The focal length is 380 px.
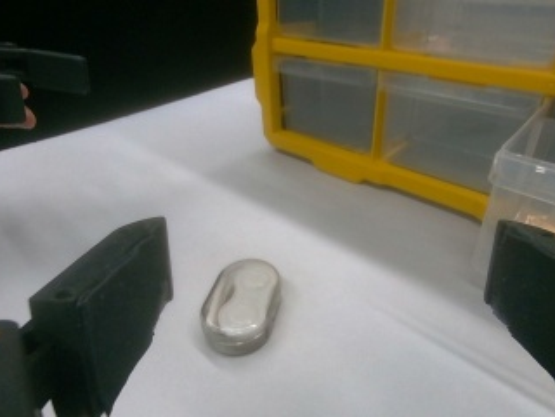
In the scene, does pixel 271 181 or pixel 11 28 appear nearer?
pixel 271 181

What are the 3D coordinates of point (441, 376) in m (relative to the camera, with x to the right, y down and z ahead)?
(0.086, 0.088, 0.194)

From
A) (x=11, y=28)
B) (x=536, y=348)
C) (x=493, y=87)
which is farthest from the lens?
(x=11, y=28)

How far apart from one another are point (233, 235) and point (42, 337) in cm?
24.2

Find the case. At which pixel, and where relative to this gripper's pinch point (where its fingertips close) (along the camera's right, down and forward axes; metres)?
[241, 306], offset (-0.034, 0.050, 0.106)

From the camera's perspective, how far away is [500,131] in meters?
0.264

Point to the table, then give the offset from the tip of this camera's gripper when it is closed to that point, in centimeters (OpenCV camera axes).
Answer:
[408, 271], offset (7.8, 3.8, 14.7)

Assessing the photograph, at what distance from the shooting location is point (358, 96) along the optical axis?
0.334 meters

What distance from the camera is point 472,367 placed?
7.73 inches

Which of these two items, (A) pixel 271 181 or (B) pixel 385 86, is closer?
(B) pixel 385 86

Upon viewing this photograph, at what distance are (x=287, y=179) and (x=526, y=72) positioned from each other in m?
0.214

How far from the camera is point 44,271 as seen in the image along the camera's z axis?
0.917 feet

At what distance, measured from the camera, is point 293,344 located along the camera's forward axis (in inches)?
8.49

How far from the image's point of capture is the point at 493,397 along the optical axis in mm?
183

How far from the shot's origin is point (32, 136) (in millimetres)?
497

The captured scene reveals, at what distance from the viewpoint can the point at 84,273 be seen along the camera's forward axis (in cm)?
6.9

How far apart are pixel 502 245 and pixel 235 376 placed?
160 mm

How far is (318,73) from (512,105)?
162 millimetres

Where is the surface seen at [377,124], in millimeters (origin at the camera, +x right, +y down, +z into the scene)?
(88, -74, 327)
